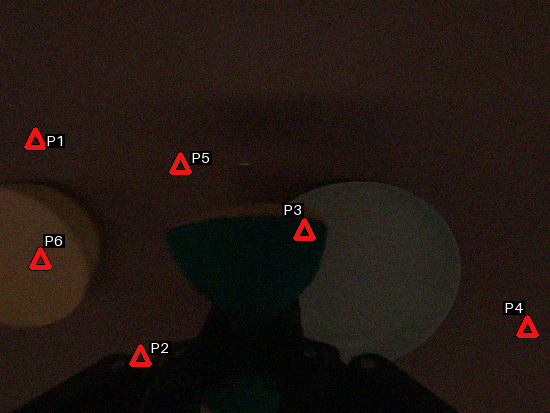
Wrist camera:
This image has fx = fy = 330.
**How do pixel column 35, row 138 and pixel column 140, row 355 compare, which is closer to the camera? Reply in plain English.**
Weighing pixel column 35, row 138 against pixel column 140, row 355 for camera distance, the nearer is pixel column 35, row 138.

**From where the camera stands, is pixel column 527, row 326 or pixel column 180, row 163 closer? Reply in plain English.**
Pixel column 527, row 326 and pixel column 180, row 163 differ in depth, and the closer of them is pixel column 180, row 163.

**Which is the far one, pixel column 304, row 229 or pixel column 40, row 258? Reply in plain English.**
Ranking pixel column 304, row 229 and pixel column 40, row 258 by depth, the farther comes out as pixel column 40, row 258.

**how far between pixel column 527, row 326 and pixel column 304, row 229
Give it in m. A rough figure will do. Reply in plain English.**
The real-world distance between pixel column 527, row 326 and pixel column 304, row 229 is approximately 0.32 m.

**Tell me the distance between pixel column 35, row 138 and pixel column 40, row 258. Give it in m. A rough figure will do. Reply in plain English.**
The Euclidean distance from pixel column 35, row 138 to pixel column 40, row 258 measures 0.11 m.

